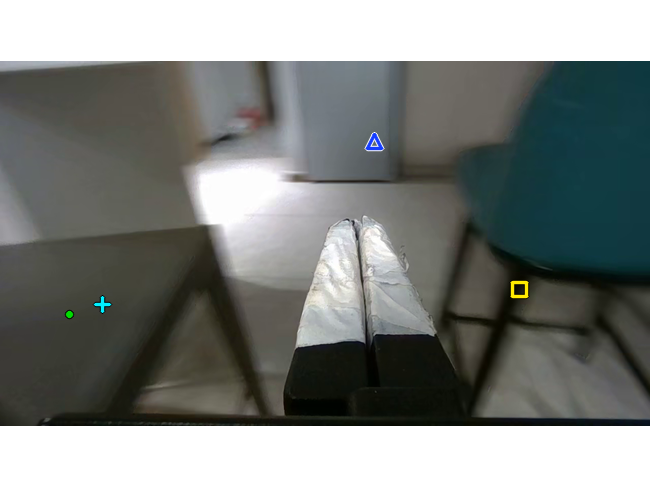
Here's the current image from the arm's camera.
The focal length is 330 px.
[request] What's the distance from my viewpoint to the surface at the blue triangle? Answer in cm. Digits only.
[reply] 215.5
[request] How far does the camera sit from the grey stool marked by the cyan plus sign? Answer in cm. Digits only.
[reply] 38.8
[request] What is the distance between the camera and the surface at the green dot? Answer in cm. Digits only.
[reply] 37.6
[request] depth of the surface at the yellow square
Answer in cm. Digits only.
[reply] 50.2
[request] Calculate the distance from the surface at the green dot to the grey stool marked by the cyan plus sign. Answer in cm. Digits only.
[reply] 3.5
